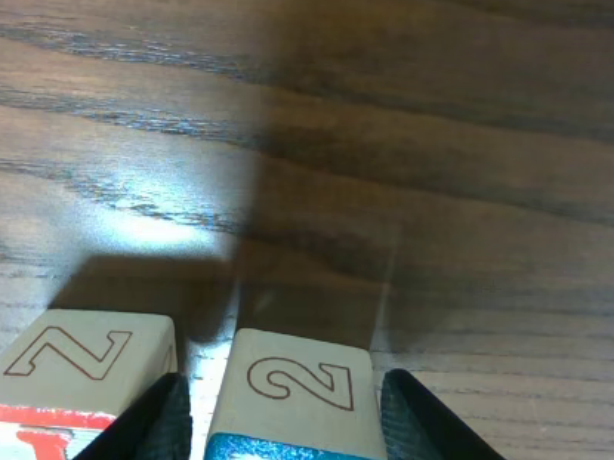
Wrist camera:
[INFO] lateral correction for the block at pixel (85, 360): Left
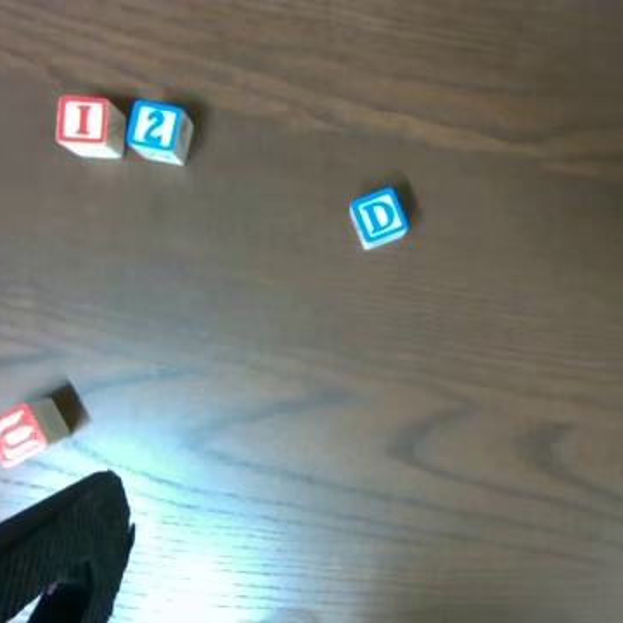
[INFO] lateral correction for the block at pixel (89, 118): Left
